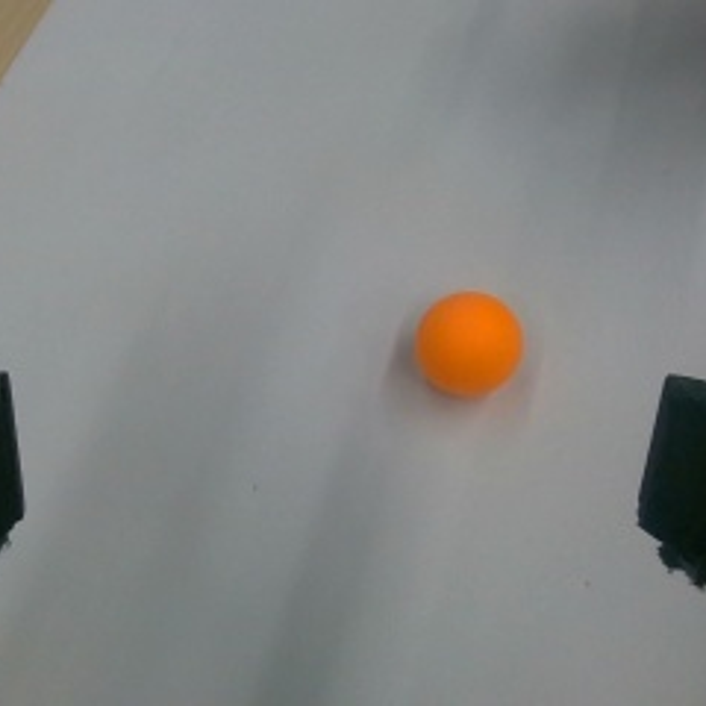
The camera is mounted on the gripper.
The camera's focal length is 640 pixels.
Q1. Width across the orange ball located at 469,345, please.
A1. 3.9 cm.

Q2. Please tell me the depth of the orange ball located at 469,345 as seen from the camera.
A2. 23.3 cm.

